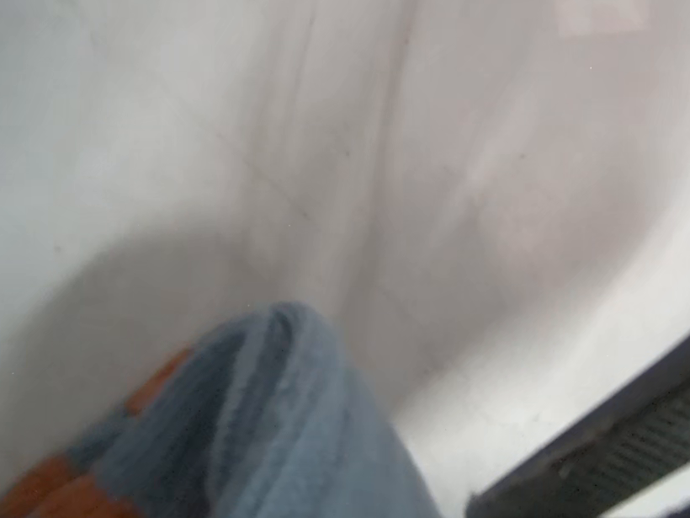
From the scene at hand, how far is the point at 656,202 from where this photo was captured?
0.446 ft

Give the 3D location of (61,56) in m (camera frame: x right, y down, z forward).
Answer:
(-0.037, -0.024, 0.079)

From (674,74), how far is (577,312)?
0.207ft

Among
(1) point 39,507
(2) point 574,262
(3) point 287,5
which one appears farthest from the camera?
(2) point 574,262

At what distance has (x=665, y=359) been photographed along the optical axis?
0.197ft

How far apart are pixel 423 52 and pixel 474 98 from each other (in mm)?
13

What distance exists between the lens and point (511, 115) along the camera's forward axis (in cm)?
11.6

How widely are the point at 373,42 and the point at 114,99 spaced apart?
0.145ft

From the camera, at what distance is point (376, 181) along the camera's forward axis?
101mm

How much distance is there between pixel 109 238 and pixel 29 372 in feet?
0.06

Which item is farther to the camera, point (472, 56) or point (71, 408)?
point (472, 56)

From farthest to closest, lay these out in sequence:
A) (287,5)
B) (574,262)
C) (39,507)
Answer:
(574,262)
(287,5)
(39,507)

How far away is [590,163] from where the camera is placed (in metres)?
0.13

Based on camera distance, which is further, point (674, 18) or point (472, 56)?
point (674, 18)

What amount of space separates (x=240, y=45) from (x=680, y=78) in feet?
0.37

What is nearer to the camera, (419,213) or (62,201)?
(62,201)

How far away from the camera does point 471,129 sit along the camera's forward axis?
111mm

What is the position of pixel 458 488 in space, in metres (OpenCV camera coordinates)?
(0.022, 0.042, 0.107)

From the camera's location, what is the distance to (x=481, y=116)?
11.2 cm

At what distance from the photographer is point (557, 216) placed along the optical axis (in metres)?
0.12

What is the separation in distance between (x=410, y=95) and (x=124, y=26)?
0.05m

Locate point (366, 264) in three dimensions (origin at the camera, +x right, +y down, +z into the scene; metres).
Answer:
(0.004, 0.001, 0.099)

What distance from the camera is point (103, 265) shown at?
8.0 cm
